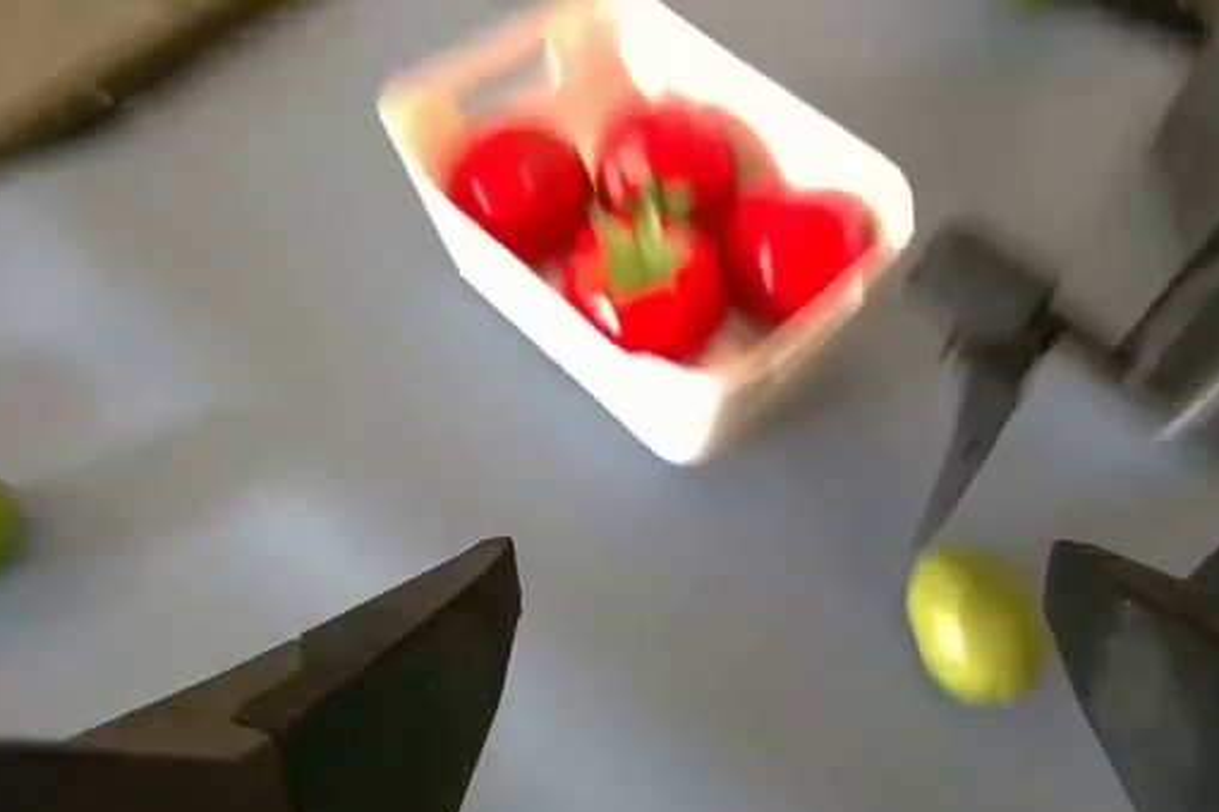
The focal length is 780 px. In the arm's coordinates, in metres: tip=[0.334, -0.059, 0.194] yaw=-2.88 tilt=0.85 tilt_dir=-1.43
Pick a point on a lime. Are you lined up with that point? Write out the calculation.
Lime: pixel (973, 614)
Where the gripper would land, going straight down: (675, 745)
Offset right in the picture ~ 0.103 m
Offset up in the picture ~ 0.041 m
Picture right, in the arm's axes = (cos(yaw), sin(yaw)) = (cos(-2.88), sin(-2.88)) = (-0.966, -0.259)
Picture up, in the arm's axes = (-sin(yaw), cos(yaw)) = (0.259, -0.966)
Move = offset right * picture right + offset up * picture up = 0.103 * (-0.966, -0.259) + 0.041 * (0.259, -0.966) = (-0.089, -0.066) m
Target = tip + move = (0.334, -0.059) + (-0.089, -0.066) = (0.245, -0.125) m
Length of the move = sqrt((-0.089)**2 + (-0.066)**2) = 0.111 m
Lined up (within 0.02 m)? 0.111 >= 0.02, so no
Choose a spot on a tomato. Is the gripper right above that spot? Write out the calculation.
Tomato: pixel (796, 235)
Where the gripper would land, going straight down: (675, 745)
Offset right in the picture ~ 0.041 m
Offset up in the picture ~ 0.190 m
Picture right, in the arm's axes = (cos(yaw), sin(yaw)) = (cos(-2.88), sin(-2.88)) = (-0.966, -0.259)
Picture up, in the arm's axes = (-sin(yaw), cos(yaw)) = (0.259, -0.966)
Move = offset right * picture right + offset up * picture up = 0.041 * (-0.966, -0.259) + 0.190 * (0.259, -0.966) = (0.010, -0.194) m
Target = tip + move = (0.334, -0.059) + (0.010, -0.194) = (0.344, -0.253) m
Length of the move = sqrt(0.010**2 + (-0.194)**2) = 0.194 m
Lined up (within 0.02 m)? 0.194 >= 0.02, so no
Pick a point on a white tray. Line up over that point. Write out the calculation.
White tray: pixel (583, 56)
Where the gripper would land, going straight down: (675, 745)
Offset right in the picture ~ -0.057 m
Offset up in the picture ~ 0.307 m
Picture right, in the arm's axes = (cos(yaw), sin(yaw)) = (cos(-2.88), sin(-2.88)) = (-0.966, -0.259)
Picture up, in the arm's axes = (-sin(yaw), cos(yaw)) = (0.259, -0.966)
Move = offset right * picture right + offset up * picture up = -0.057 * (-0.966, -0.259) + 0.307 * (0.259, -0.966) = (0.135, -0.282) m
Target = tip + move = (0.334, -0.059) + (0.135, -0.282) = (0.469, -0.341) m
Length of the move = sqrt(0.135**2 + (-0.282)**2) = 0.313 m
Lined up before moving (within 0.02 m)? 0.313 >= 0.02, so no
